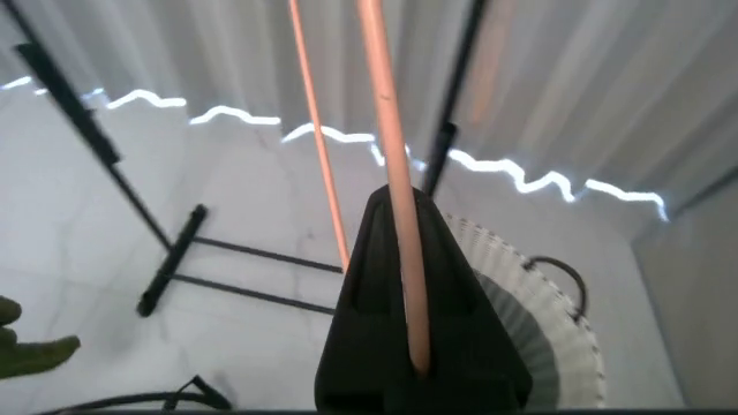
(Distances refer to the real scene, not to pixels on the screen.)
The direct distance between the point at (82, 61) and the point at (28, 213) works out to 0.66m.
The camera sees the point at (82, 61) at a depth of 1.50m.
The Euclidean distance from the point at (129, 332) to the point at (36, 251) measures 0.47m.
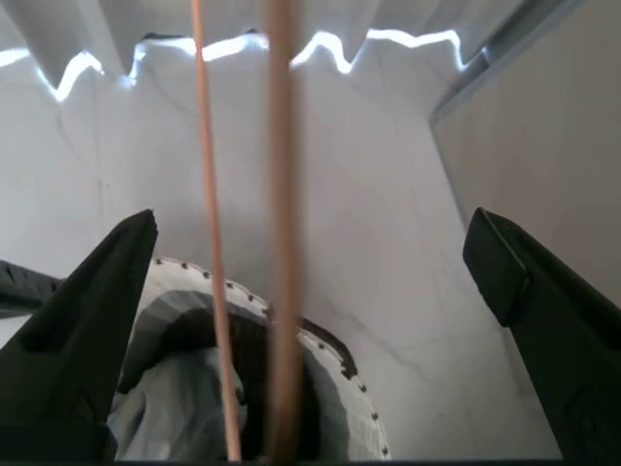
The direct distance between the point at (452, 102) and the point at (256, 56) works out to 0.56m.
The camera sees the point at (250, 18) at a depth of 1.07m.
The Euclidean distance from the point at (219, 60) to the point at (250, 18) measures 0.14m.
